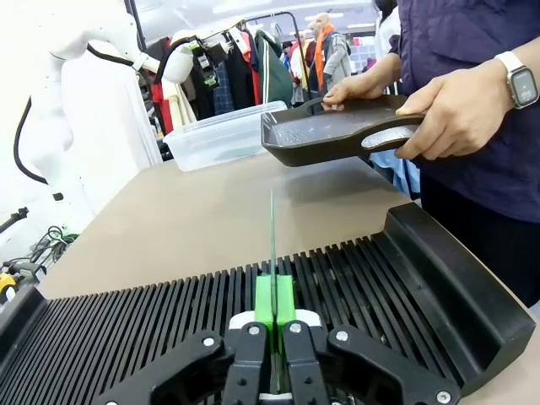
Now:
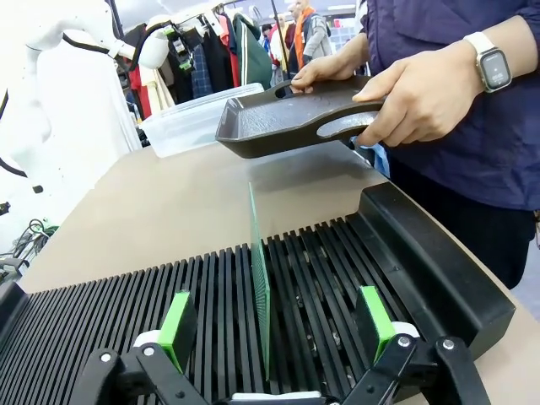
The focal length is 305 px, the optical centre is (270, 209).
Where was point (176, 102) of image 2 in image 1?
[198, 118]
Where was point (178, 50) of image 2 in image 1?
[203, 65]
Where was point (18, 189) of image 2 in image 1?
[38, 195]
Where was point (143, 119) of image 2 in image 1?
[164, 133]
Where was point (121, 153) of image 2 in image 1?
[141, 166]
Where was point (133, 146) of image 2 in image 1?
[154, 159]
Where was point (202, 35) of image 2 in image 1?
[226, 51]
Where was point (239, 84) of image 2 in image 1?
[260, 102]
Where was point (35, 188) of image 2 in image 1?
[55, 195]
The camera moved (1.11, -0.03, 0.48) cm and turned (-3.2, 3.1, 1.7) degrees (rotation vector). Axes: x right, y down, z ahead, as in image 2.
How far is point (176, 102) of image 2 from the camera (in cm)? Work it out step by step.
In image 1: (198, 118)
Lens distortion: too large to triangulate
Depth by eye ≈ 183.6 cm
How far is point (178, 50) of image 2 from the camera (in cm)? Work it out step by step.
In image 1: (203, 65)
Lens distortion: too large to triangulate
Depth by eye ≈ 71.4 cm
